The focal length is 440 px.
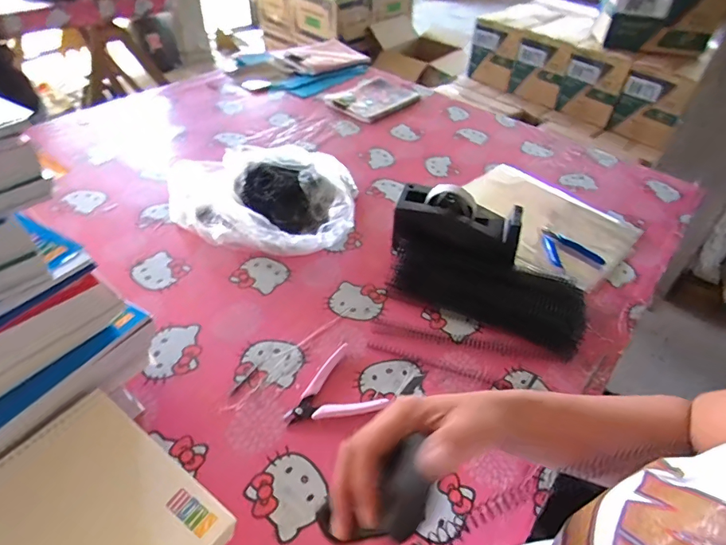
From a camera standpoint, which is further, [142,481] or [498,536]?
[498,536]

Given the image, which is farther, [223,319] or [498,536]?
[223,319]

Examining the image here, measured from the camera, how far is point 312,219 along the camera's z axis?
2.532 ft

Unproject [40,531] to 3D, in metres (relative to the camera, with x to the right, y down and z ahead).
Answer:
(-0.269, 0.217, 0.385)

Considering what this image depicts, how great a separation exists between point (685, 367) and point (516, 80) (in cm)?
153.8

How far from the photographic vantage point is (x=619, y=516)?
23.2cm

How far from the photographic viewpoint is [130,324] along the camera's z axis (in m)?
0.493

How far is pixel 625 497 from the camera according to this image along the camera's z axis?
0.240m

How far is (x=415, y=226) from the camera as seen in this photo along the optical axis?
679mm

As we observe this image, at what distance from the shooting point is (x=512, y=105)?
212.6cm

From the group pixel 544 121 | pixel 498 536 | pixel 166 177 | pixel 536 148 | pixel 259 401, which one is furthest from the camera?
pixel 544 121

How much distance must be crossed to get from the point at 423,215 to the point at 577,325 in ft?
0.911

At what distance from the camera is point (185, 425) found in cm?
52.1

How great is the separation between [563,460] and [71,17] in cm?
211.0

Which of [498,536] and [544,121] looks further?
[544,121]

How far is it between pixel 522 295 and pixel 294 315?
0.335m

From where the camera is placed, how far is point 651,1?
170.0 cm

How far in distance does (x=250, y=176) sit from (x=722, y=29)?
205.8 cm

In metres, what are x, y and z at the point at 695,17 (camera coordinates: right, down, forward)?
(1.223, -0.936, 1.568)

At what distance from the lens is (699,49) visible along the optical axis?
5.896 feet

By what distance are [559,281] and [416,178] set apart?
370mm

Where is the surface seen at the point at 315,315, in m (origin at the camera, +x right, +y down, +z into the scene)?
(-0.068, 0.062, 0.650)

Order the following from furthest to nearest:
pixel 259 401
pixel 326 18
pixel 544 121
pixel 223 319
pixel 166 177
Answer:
pixel 326 18 > pixel 544 121 > pixel 166 177 > pixel 223 319 > pixel 259 401
